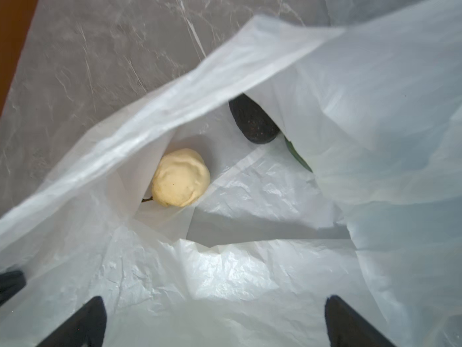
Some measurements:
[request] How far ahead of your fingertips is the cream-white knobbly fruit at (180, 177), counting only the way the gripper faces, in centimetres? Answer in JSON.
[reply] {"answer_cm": 20.1}
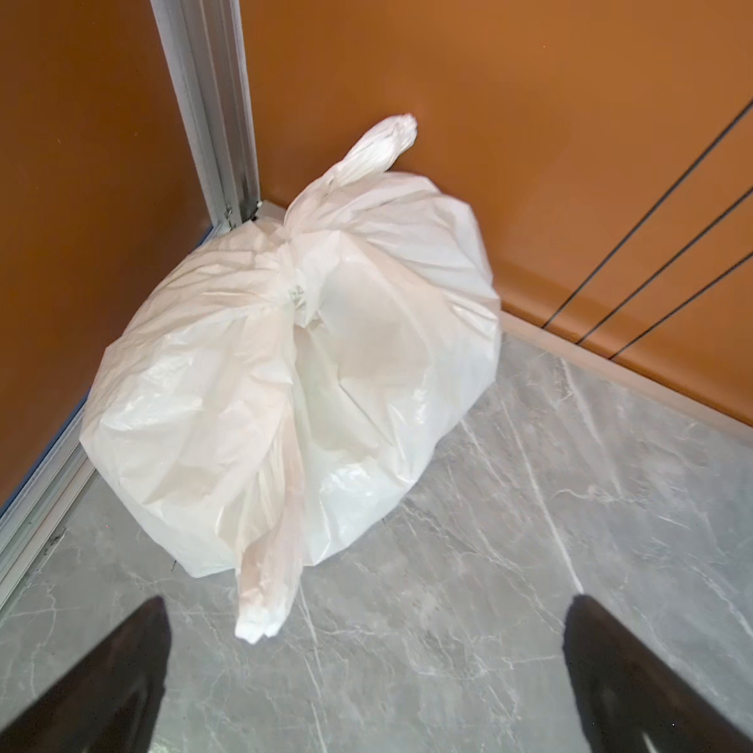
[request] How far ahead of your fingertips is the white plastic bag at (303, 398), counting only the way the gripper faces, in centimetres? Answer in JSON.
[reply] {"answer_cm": 15.5}
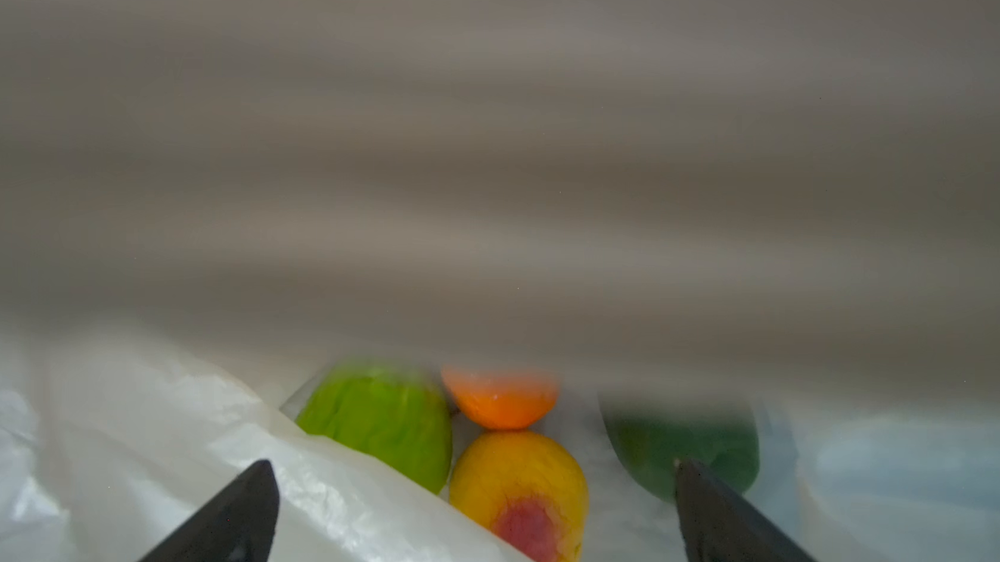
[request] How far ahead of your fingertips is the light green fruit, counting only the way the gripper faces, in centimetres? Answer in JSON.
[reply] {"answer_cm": 8.6}
